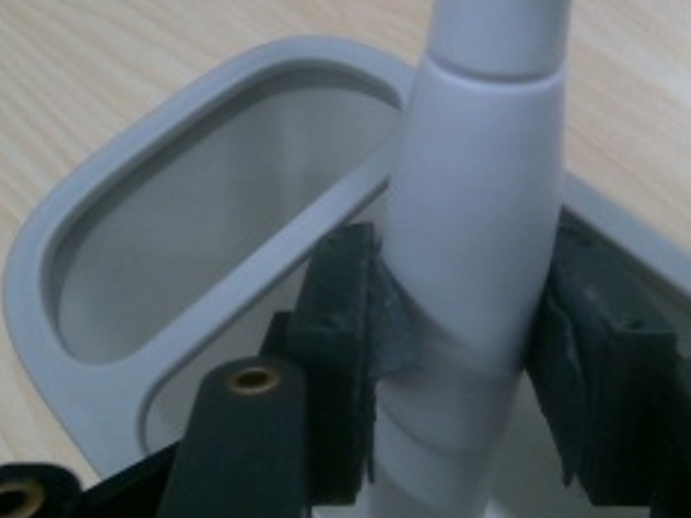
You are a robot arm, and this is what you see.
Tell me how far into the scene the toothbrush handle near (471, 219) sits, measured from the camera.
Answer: Its depth is about 7.8 cm.
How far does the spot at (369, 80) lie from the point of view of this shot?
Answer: The spot at (369, 80) sits about 11.3 cm away.
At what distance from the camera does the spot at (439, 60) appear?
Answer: Roughly 7.3 cm from the viewpoint.
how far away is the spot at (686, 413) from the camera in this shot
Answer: It's about 6.4 cm away.
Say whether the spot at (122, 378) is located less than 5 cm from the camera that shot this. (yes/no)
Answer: no
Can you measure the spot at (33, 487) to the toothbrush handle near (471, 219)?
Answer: Around 5.4 cm, point to point.
